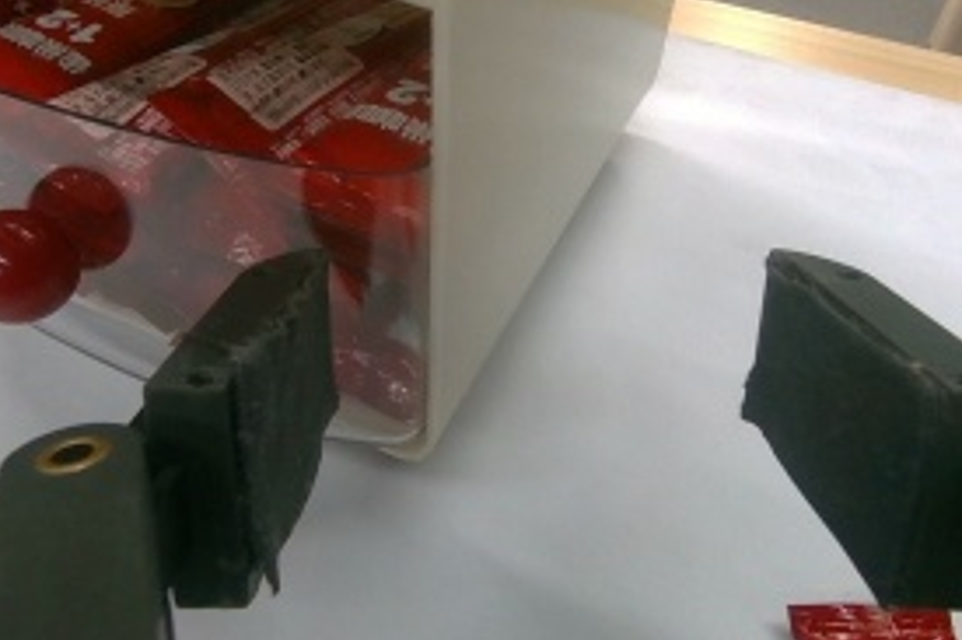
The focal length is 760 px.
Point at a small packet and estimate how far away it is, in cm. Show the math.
Location: (848, 634)
Edge pixels: (795, 636), (953, 636)
Size in pixels = 953 - 795 = 158 px
Actual size ≈ 2.5 cm
Depth = focal length * actual size / size in pixels = 760 * 2.5 / 158 = 12.0 cm
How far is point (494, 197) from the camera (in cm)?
11.9
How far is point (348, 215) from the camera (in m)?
0.100
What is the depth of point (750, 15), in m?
0.359
